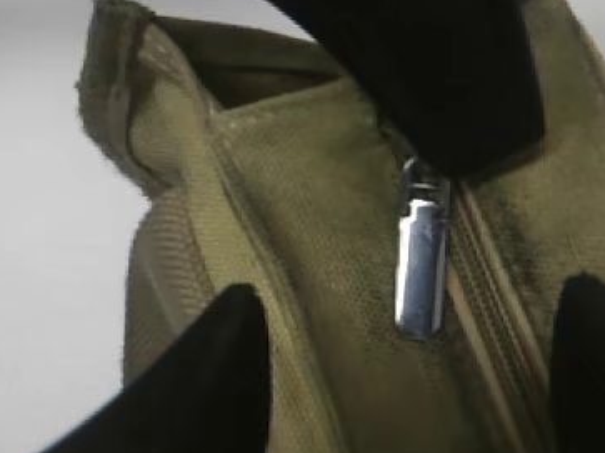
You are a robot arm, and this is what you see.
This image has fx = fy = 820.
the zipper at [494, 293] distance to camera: 144 millimetres
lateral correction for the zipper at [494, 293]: Right
